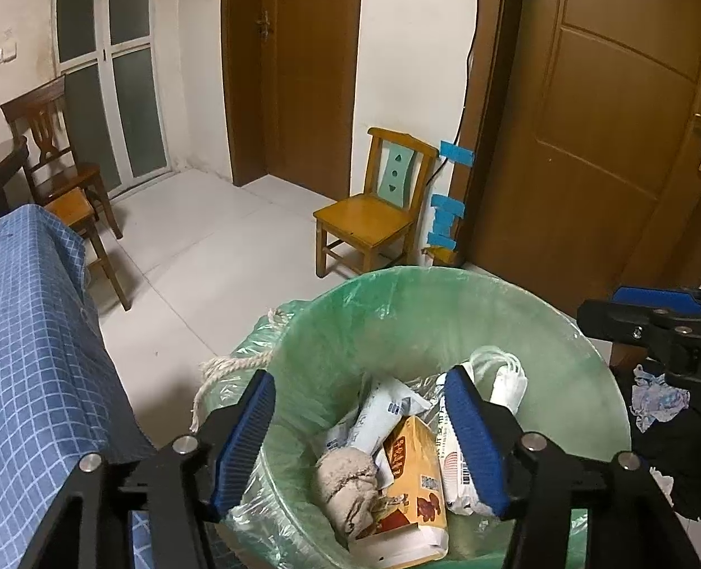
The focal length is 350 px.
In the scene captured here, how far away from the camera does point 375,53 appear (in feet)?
3.383

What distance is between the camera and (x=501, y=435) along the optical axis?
7.7cm

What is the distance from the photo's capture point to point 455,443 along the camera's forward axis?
0.266 metres

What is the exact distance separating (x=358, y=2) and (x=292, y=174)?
1.151m

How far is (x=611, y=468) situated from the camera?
0.186 feet

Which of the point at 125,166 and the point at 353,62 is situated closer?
the point at 353,62

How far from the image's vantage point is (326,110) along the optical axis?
5.062 ft

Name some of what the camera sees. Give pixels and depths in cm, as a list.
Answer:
- small yellow chair (375, 214): 122.7 cm
- beige cloth ball (350, 489): 21.3 cm
- green bag (555, 338): 25.4 cm

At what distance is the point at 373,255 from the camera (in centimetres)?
112.4

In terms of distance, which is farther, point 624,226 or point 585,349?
point 624,226

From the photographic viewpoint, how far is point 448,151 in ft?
3.471

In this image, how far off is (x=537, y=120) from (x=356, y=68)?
68.6 cm

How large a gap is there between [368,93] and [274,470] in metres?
1.274

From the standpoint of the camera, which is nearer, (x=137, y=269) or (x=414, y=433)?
(x=414, y=433)

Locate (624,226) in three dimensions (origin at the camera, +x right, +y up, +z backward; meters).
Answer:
(0.988, 0.219, -0.952)

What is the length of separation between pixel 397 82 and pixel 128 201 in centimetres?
180.9

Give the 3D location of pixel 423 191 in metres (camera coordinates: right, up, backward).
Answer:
(0.254, 0.329, -1.172)

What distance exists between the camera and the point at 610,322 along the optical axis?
0.418 feet
